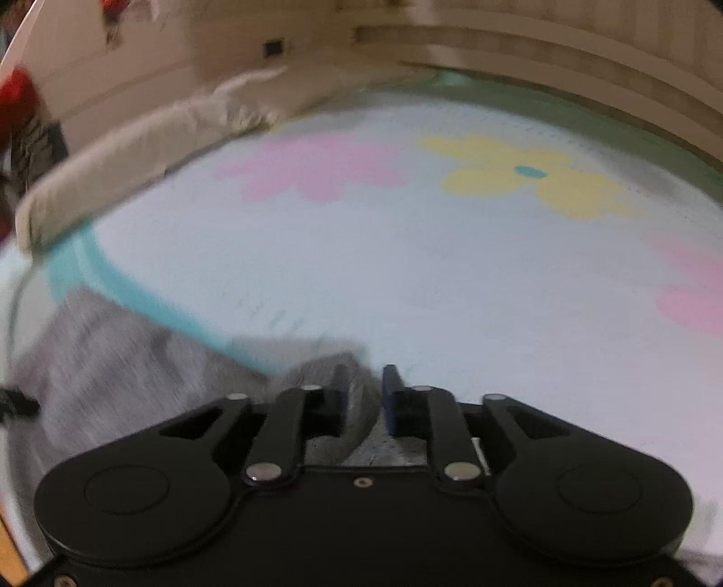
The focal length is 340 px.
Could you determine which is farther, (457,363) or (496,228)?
(496,228)

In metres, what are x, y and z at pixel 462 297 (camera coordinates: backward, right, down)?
(-0.251, 0.074, -0.006)

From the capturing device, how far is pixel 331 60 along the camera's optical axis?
0.820 m

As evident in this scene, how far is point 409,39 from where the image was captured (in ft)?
2.938

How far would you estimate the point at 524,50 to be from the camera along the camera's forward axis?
2.359 ft

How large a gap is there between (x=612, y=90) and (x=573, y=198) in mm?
684

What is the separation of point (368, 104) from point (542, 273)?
626 mm

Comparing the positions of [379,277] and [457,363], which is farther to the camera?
[379,277]

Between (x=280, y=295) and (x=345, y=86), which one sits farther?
(x=345, y=86)

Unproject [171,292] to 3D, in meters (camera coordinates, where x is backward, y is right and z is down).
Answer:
(-0.272, -0.177, -0.012)

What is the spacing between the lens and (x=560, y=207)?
13.97 inches

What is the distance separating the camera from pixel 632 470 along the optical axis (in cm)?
4.6

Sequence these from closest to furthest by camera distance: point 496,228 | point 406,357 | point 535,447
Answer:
point 535,447
point 406,357
point 496,228

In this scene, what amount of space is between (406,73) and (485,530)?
3.738 ft

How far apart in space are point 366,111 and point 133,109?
60.6 cm

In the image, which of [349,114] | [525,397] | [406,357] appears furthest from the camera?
[349,114]

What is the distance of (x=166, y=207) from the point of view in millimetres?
400

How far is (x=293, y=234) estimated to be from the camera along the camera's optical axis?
32.4cm

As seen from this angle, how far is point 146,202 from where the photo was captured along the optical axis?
1.392ft

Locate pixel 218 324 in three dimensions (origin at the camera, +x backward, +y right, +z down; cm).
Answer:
(-24.1, -11.4, 1.4)

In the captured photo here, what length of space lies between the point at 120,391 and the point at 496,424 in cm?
21.2

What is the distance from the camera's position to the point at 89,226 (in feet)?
1.278

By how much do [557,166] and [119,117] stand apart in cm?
97.7
